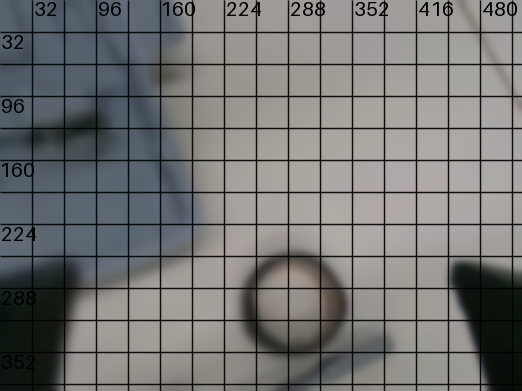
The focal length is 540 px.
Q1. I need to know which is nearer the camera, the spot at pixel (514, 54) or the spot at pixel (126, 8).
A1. spot at pixel (126, 8)

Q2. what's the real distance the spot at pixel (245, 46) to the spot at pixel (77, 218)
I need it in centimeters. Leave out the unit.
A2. 11.7

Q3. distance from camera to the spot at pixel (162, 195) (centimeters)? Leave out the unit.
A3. 21.7

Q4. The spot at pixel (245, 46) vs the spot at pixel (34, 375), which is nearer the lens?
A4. spot at pixel (34, 375)

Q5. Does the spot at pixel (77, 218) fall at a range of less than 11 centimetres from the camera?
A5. No

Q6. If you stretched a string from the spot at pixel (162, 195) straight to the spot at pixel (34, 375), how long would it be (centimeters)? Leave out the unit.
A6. 14.4

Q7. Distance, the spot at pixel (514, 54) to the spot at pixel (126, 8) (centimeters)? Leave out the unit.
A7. 20.9

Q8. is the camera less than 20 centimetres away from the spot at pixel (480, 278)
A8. Yes

